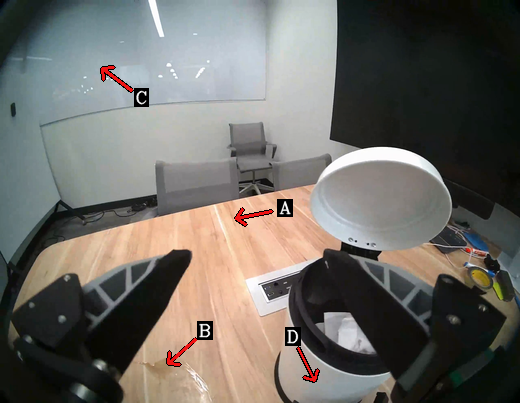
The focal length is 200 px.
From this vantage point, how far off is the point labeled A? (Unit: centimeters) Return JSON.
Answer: {"result_cm": 83.5}
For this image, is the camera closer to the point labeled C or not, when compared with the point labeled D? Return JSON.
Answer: {"result": false}
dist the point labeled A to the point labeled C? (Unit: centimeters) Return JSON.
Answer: {"result_cm": 237.3}
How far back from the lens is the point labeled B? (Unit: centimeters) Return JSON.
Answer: {"result_cm": 34.4}
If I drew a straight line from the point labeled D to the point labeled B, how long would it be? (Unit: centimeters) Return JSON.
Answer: {"result_cm": 31.6}
